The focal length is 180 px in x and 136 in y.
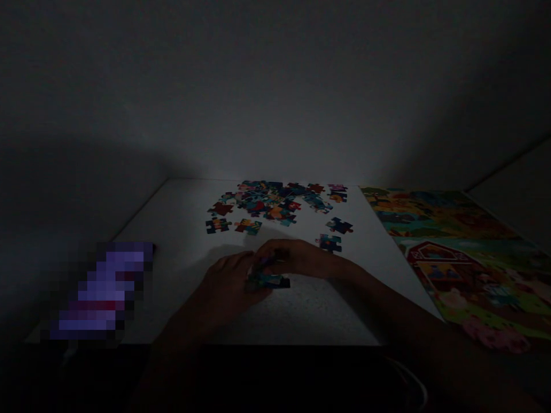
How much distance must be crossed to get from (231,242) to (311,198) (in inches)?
10.04

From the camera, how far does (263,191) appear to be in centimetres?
49.2

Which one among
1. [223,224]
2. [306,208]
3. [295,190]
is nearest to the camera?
[223,224]

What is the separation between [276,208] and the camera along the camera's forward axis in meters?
0.440

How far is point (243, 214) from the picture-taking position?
1.375ft

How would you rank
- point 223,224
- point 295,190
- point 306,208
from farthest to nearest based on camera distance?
point 295,190 → point 306,208 → point 223,224

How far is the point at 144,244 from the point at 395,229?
528 millimetres

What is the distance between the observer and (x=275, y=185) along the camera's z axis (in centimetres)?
52.1

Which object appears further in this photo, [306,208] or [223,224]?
[306,208]

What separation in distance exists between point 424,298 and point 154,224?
0.537 metres

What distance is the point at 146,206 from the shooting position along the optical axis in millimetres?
432

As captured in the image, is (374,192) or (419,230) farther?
(374,192)

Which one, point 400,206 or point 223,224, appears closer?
point 223,224

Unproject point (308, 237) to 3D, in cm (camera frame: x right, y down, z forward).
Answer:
(6.8, 8.6, 37.3)

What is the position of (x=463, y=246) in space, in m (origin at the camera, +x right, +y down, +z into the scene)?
(0.406, 0.115, 0.387)

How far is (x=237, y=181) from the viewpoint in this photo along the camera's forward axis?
1.755ft

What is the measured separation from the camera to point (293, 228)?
0.394 m

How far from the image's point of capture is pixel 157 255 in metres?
0.323

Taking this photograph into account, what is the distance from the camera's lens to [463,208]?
0.498 m

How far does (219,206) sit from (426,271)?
461 millimetres

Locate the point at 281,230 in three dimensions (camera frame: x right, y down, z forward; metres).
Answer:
(0.013, 0.070, 0.388)

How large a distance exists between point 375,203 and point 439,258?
20.5 cm

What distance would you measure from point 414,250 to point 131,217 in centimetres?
61.4
